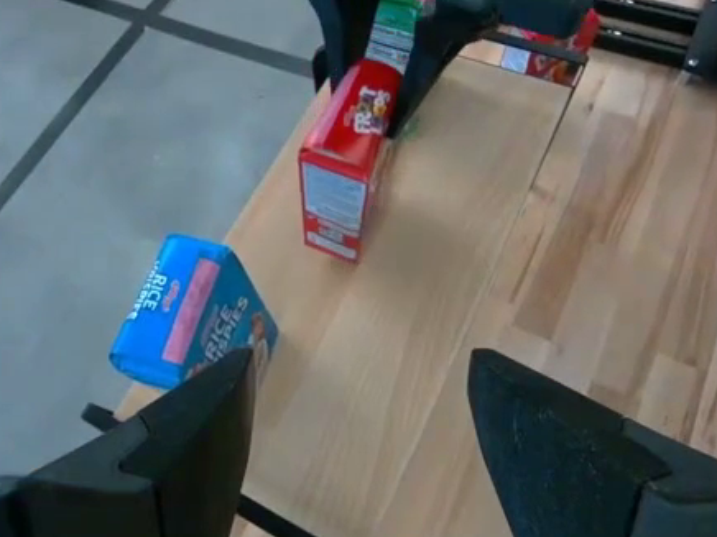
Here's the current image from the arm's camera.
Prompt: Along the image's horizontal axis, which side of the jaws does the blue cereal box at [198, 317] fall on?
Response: left

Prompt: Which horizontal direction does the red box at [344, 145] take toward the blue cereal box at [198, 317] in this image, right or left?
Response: left

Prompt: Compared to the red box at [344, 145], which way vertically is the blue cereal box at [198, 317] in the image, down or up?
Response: down

